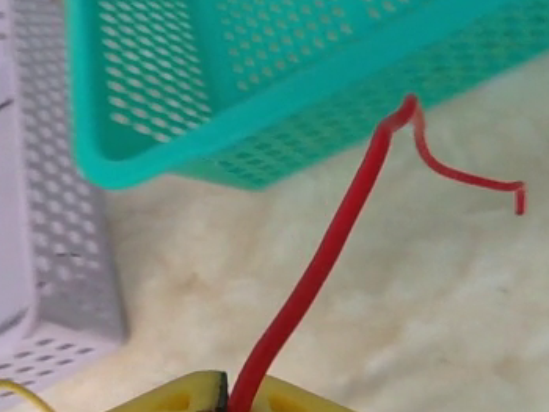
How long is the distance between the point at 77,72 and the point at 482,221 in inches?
8.04

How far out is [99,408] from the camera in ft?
1.13

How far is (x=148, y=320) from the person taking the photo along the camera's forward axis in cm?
35.1

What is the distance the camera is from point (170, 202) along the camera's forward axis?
1.240ft

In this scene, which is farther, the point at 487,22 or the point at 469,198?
the point at 469,198

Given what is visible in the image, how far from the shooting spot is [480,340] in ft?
0.88

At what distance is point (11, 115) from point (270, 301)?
29.8cm

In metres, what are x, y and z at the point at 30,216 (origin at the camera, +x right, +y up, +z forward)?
(-0.127, -0.006, 0.314)

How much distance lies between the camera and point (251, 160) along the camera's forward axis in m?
0.30

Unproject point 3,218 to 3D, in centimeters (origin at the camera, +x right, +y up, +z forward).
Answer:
(-19.9, -0.9, 44.2)

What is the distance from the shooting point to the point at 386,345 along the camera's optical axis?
28.7 cm

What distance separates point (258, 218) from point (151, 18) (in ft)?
0.47

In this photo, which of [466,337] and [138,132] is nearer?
[466,337]

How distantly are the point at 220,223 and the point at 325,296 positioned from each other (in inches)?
3.17

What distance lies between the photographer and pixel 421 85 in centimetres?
28.1

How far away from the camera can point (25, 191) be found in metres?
0.32

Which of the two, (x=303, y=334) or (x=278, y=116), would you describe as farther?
(x=303, y=334)
